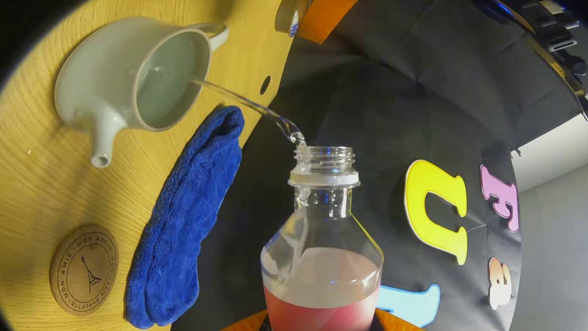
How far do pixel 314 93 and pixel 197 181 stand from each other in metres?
0.529

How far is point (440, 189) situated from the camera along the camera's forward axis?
22.41 inches

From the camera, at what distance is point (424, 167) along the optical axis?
1.921ft

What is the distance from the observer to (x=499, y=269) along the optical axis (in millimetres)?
496

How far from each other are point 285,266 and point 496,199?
0.967 m

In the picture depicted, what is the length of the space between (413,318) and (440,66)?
93.4 cm

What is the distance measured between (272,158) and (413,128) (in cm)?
47.2

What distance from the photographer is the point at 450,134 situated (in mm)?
698

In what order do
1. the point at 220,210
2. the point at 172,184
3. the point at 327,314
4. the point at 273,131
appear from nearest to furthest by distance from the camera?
the point at 327,314 → the point at 172,184 → the point at 220,210 → the point at 273,131

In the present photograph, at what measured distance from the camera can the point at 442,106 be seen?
0.706m

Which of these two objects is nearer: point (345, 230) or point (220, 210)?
point (345, 230)

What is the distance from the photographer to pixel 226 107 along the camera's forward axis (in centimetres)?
30.9

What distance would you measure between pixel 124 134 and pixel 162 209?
0.103 metres

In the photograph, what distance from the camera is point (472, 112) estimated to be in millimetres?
725

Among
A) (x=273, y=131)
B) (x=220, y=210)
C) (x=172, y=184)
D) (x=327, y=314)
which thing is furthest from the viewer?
(x=273, y=131)

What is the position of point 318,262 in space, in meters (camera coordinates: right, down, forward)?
(0.009, 0.043, 0.083)

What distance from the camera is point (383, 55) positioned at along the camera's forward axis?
0.692 meters

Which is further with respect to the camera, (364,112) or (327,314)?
(364,112)

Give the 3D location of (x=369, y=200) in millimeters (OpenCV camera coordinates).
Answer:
(173, 87, 506)

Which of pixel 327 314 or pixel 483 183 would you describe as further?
pixel 483 183

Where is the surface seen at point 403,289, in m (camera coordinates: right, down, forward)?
(0.236, 0.296, 0.395)

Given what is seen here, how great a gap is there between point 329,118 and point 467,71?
64.8cm

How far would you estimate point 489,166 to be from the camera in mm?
710
